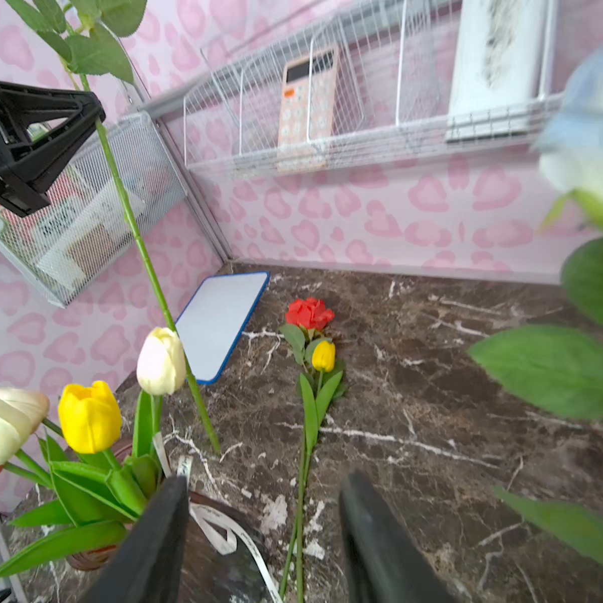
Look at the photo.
the cream tulip at (x=162, y=363) lateral offset relative to the gripper: left 6.9 centimeters
the yellow tulip at (x=88, y=409) lateral offset relative to the gripper: left 10.1 centimeters
forward end effector travel left to the yellow tulip at (x=88, y=409): 8.9 centimeters
the cream tulip at (x=162, y=363) forward offset from the gripper tips along the gripper's axis: 13.3 centimeters
